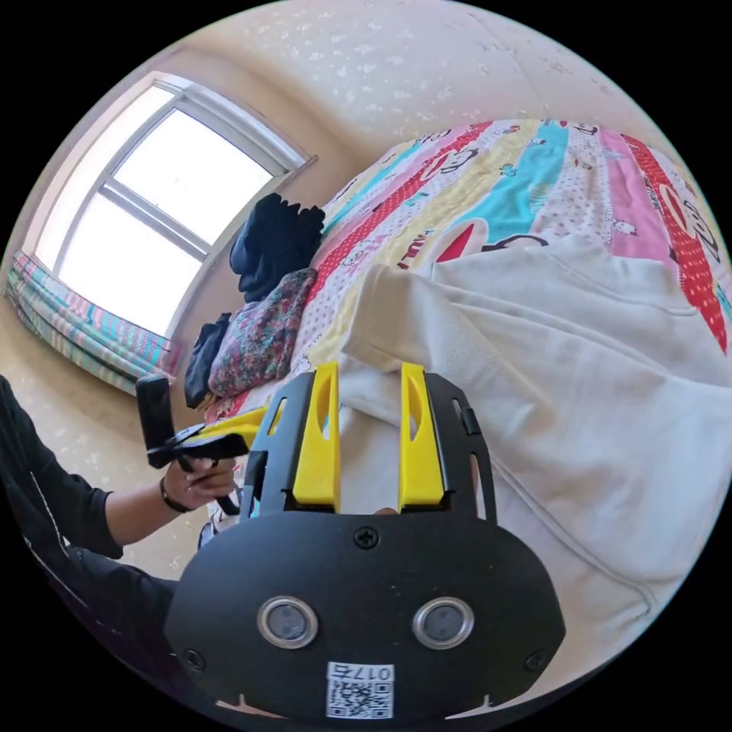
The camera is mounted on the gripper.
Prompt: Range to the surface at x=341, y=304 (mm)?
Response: 345 mm

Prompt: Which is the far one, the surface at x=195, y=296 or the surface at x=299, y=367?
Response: the surface at x=195, y=296

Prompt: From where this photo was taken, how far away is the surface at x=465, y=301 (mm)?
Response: 184 mm

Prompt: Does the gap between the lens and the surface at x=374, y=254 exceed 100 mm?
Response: yes

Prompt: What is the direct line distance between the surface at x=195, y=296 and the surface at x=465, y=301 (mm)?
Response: 1550 mm

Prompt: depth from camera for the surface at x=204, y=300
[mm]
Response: 1093 mm

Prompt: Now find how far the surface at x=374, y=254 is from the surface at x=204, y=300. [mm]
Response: 1329 mm

